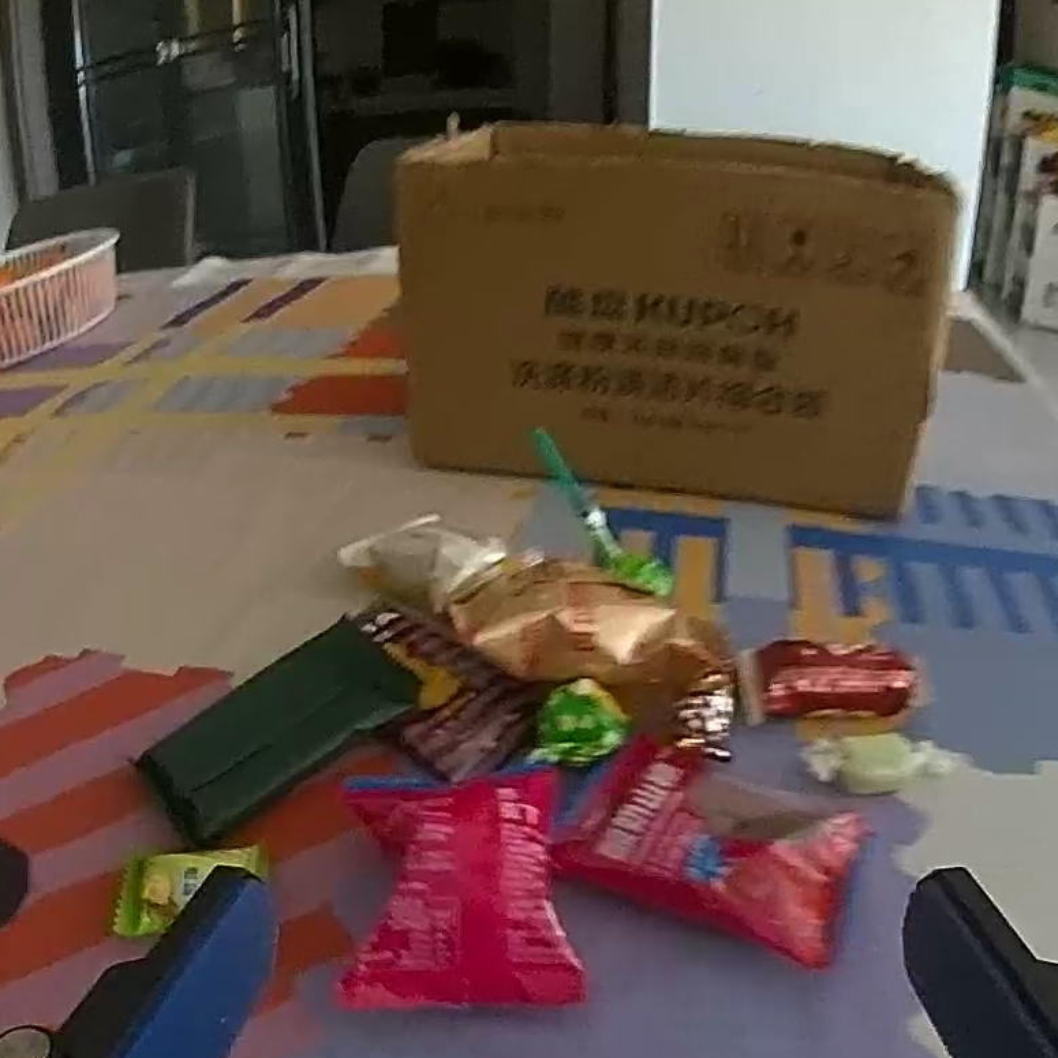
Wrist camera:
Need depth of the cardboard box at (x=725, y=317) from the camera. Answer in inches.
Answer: about 12.4 inches
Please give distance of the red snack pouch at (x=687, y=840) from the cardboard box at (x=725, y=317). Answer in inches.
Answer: about 8.2 inches
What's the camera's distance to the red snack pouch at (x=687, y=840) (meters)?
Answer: about 0.209 meters
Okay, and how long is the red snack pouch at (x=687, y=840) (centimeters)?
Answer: about 7.4 centimeters
